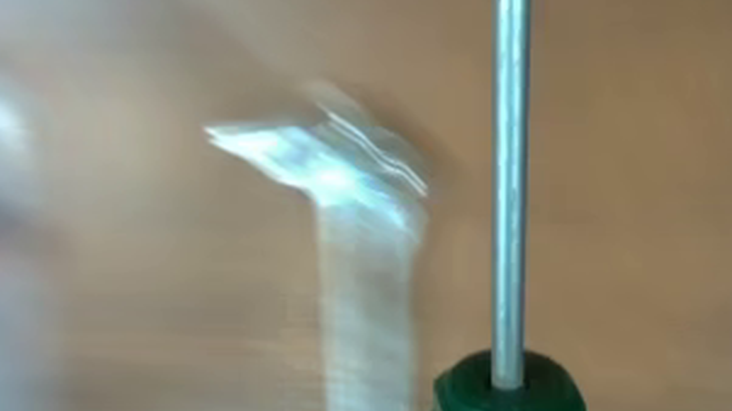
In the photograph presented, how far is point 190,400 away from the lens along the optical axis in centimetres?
23.9

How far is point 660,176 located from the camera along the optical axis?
0.194 m

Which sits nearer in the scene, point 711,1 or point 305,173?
point 711,1

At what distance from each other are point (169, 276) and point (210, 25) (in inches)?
2.77

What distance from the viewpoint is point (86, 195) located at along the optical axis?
0.238m

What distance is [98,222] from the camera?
0.781ft

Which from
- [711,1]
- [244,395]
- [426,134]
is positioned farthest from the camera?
[244,395]

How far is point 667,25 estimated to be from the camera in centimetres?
18.9

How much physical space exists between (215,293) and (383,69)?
0.079m

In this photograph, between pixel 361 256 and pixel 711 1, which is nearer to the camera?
pixel 711 1

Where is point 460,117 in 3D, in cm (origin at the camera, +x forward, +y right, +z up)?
(20.6, 2.5, 2.3)

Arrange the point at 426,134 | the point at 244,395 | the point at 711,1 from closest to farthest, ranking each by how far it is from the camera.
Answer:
the point at 711,1 < the point at 426,134 < the point at 244,395

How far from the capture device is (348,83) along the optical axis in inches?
8.38

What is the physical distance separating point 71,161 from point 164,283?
0.042 metres

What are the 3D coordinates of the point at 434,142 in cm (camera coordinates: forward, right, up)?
(20.9, 1.9, 1.6)

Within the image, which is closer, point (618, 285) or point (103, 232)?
point (618, 285)

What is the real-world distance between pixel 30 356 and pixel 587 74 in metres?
0.181

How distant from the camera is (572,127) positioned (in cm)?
19.9

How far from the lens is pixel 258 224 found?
0.739 ft

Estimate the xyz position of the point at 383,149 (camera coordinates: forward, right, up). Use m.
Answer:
(0.213, 0.005, 0.015)

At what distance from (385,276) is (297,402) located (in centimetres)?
4.6

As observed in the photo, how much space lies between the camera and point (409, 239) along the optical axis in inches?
8.44

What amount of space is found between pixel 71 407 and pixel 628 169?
0.177 m
